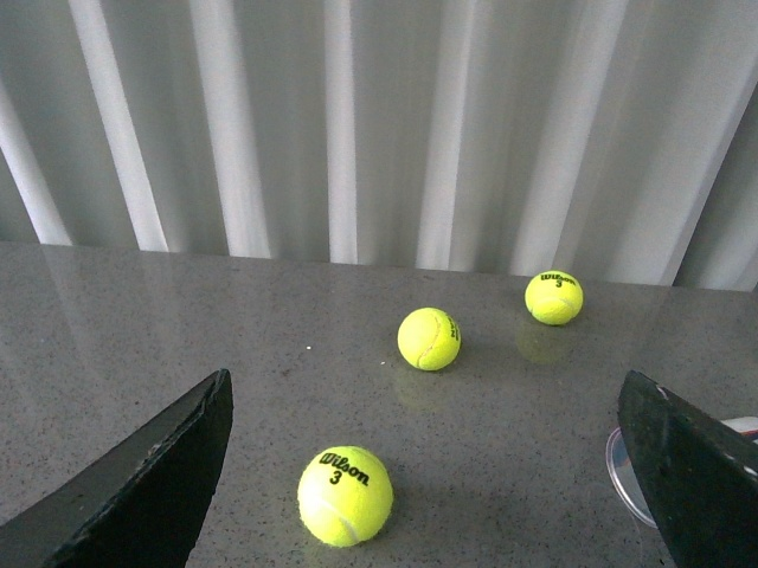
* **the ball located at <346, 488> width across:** 6 centimetres
